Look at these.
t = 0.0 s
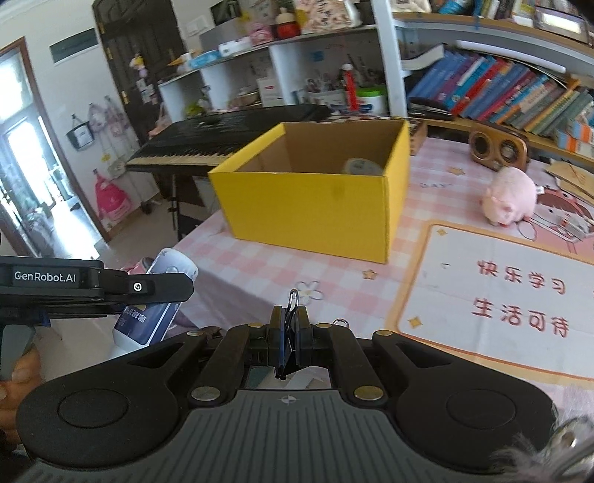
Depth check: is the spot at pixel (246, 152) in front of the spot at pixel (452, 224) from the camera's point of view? Nope
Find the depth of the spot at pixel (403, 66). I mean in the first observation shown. 55.6 centimetres
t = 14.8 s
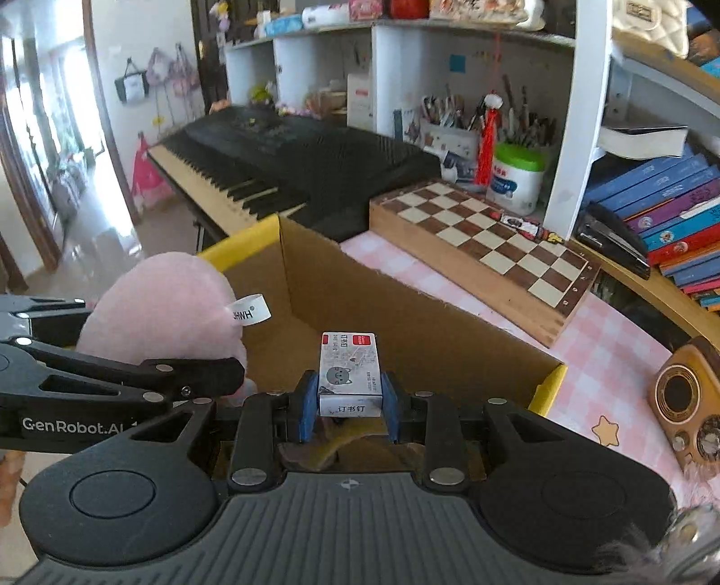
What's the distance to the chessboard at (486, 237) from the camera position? 36.5 centimetres
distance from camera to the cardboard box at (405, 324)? 22.0 centimetres
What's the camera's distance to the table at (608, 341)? 29.9 centimetres
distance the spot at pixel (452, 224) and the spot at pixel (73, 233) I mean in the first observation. 357.9 centimetres
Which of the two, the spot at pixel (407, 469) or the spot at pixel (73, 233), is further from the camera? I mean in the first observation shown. The spot at pixel (73, 233)
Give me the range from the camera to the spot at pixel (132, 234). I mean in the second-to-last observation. 218.6 centimetres
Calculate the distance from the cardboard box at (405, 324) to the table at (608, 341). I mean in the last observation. 27.6 centimetres
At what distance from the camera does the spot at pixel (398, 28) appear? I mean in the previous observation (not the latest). 57.8 centimetres
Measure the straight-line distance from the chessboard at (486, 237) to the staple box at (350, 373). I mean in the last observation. 29.9 centimetres
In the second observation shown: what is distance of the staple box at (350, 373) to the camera 13.5 centimetres
